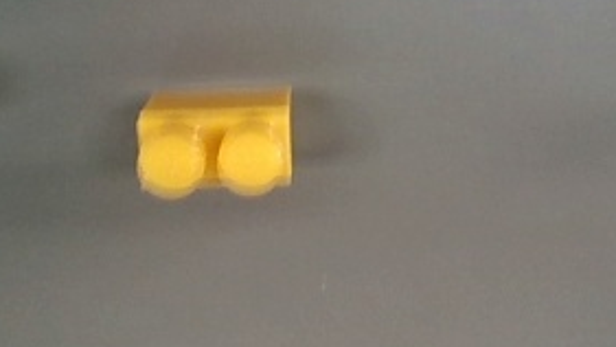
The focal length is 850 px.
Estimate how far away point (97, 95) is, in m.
0.381
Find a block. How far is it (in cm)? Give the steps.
Position in the image: (215, 146)
Endpoints: (136, 145), (291, 140)
Size in the image = √((291 − 136)² + (145 − 140)²) = 155 px
Physical size ≈ 6.3 cm
Depth = focal length × physical size ÷ size in the image = 850 × 6.3 ÷ 155 = 34.5 cm
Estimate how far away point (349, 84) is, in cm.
38.9
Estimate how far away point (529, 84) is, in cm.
39.5
